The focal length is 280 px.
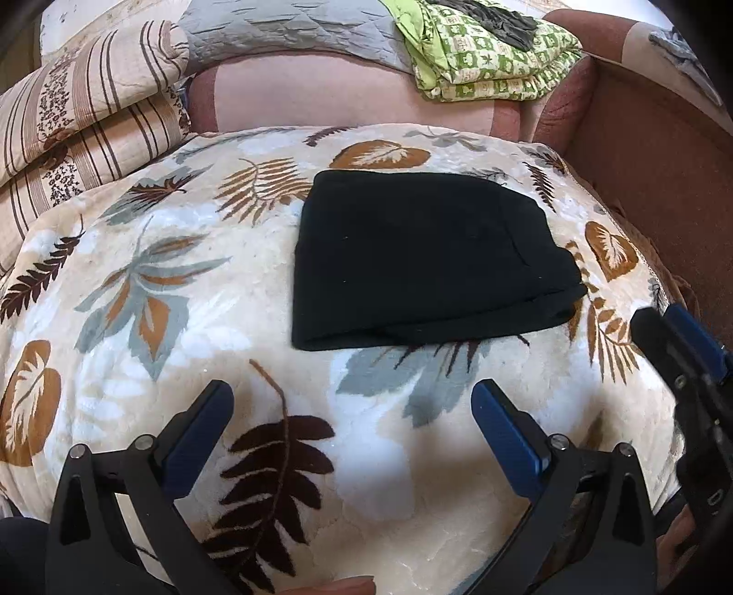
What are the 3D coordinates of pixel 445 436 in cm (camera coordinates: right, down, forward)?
(5.0, 7.4, 13.2)

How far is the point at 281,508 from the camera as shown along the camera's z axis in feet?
0.338

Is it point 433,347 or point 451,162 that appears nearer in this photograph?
point 433,347

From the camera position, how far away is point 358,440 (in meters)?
0.130

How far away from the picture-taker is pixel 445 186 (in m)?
0.208

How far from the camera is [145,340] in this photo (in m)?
0.153

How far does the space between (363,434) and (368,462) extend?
0.016m

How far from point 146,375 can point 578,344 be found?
0.300 meters

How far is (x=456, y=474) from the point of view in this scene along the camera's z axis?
11.7 centimetres

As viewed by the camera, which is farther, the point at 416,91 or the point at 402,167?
the point at 416,91

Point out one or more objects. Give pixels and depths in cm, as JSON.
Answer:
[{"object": "blanket", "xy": [138, 284], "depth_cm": 18.1}, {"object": "folded black pants", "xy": [426, 256], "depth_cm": 16.7}]

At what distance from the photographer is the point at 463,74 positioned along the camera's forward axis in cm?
36.9

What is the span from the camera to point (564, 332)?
0.554ft

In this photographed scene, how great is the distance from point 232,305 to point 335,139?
1.149 feet

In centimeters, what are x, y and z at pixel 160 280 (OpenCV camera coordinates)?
(-15.3, -1.5, 18.7)

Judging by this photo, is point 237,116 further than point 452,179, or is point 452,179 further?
point 237,116

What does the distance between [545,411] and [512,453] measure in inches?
3.85

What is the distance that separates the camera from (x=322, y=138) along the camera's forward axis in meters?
0.404
